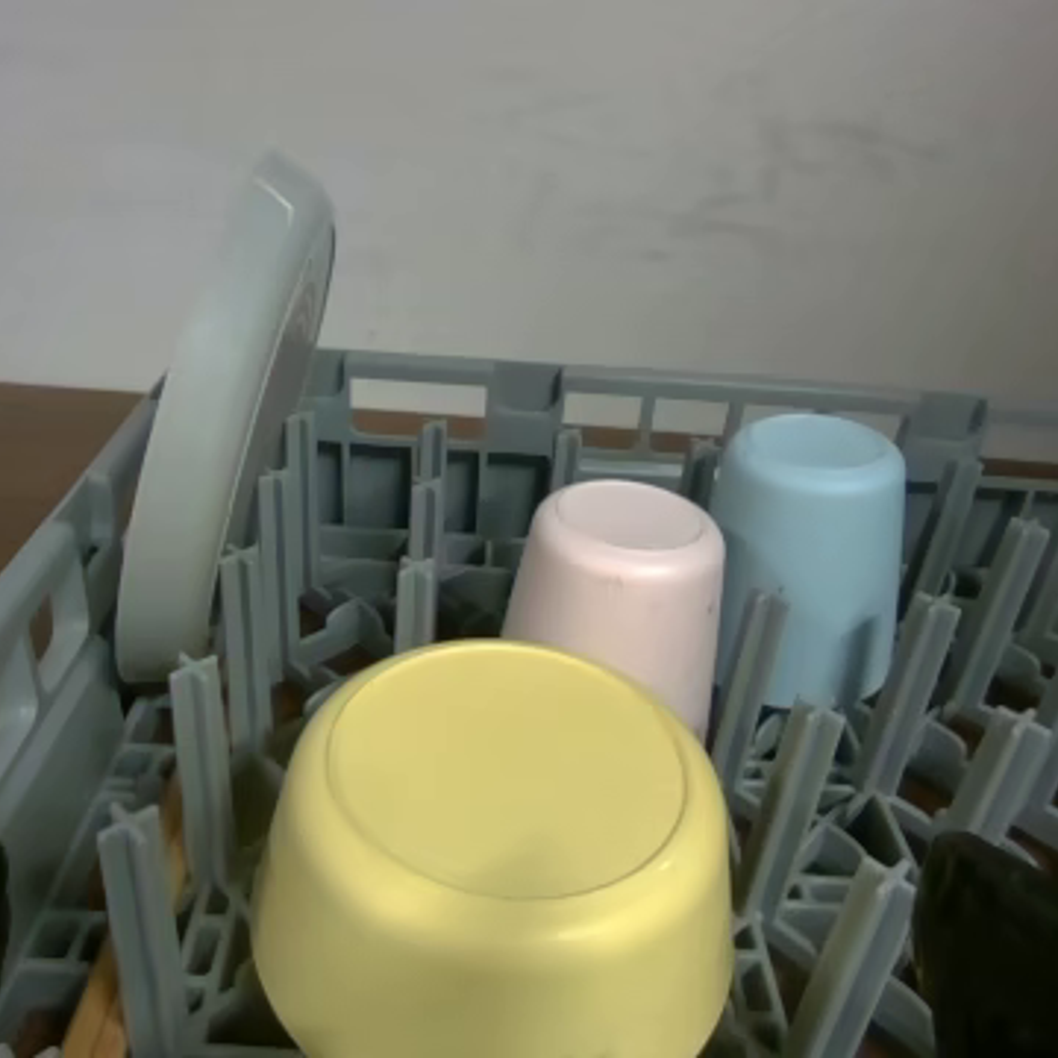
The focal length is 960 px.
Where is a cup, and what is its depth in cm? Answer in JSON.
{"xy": [624, 548], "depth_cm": 27.2}
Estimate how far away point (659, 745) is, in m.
0.216
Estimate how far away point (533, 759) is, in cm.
21.0
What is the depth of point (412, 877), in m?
0.180
